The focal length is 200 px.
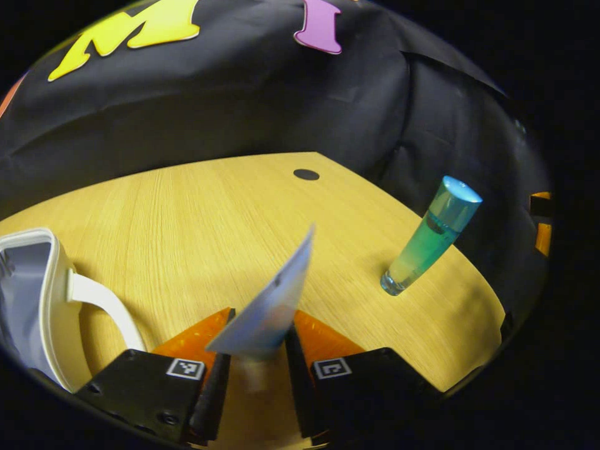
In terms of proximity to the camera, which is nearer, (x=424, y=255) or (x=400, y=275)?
(x=424, y=255)

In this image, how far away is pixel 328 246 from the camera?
24.2 centimetres

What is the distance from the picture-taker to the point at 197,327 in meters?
0.095

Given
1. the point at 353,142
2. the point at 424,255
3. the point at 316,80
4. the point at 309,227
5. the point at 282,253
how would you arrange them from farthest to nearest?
1. the point at 353,142
2. the point at 316,80
3. the point at 309,227
4. the point at 282,253
5. the point at 424,255

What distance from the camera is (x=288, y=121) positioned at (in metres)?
0.439

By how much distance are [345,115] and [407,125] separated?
229mm

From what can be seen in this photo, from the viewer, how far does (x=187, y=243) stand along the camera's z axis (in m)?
0.200

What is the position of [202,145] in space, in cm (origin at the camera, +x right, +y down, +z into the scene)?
(-20.4, -20.2, 36.7)

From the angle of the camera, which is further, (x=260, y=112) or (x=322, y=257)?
(x=260, y=112)

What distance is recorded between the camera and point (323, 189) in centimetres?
36.7

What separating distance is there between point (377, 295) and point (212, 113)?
1.496 ft

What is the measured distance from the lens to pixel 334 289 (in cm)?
19.2

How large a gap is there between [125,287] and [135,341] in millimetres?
91

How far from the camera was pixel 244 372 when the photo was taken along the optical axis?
10.8 centimetres

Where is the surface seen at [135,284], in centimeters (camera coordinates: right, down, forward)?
(-15.9, 6.8, 14.0)

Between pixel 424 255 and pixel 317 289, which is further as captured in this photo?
pixel 317 289

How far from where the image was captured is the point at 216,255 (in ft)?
0.648

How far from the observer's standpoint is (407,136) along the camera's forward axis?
0.533 meters

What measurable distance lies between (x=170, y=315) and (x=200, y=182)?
0.868 ft

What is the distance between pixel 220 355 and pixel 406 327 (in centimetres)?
18.6

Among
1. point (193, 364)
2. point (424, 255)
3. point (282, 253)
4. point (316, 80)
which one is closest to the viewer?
point (193, 364)

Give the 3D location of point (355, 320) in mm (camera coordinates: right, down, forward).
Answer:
(58, 102, 167)

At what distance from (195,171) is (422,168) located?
743mm
